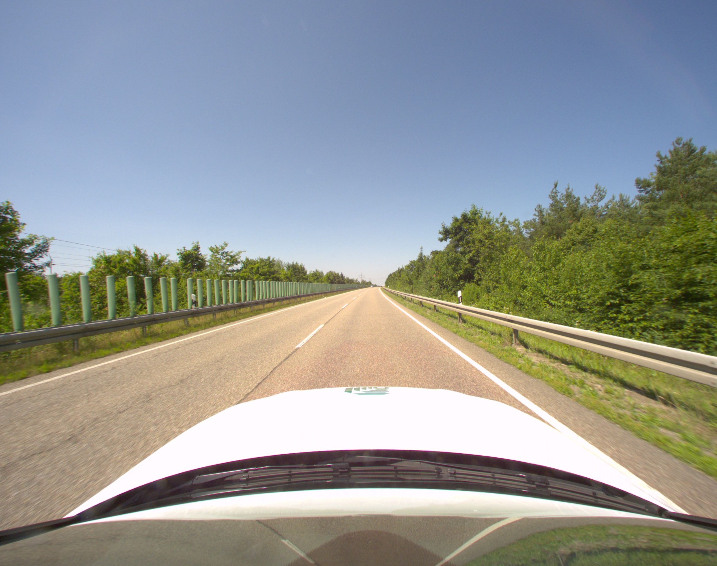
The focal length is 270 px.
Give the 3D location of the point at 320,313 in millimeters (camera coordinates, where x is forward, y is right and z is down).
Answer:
(15228, -2083, 1661)

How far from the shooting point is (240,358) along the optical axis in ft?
19.2

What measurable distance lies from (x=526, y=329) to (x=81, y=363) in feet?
31.1

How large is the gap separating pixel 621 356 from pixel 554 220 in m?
38.6

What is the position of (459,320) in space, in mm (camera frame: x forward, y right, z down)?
(10603, 3910, 1459)

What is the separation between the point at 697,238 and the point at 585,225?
85.7ft

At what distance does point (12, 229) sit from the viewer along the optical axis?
1354cm

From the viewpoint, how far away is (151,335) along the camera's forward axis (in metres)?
8.36

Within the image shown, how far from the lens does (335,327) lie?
979 centimetres

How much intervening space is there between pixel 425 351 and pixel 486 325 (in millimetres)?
4760

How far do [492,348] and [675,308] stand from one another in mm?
4534

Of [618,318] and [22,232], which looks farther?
[22,232]

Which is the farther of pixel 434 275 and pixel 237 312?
pixel 434 275

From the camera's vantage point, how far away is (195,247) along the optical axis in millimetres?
22306

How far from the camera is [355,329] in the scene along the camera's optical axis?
9311mm

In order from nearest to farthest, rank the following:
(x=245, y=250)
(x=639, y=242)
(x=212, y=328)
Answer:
(x=639, y=242), (x=212, y=328), (x=245, y=250)

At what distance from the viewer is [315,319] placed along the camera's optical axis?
1227cm

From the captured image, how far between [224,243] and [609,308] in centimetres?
3448

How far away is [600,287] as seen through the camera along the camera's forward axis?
7.55m

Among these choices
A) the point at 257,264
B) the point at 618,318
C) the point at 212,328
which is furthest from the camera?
the point at 257,264

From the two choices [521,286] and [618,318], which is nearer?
[618,318]

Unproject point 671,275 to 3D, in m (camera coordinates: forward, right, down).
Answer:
(6.34, 7.37, -0.18)

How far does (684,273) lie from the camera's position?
618cm
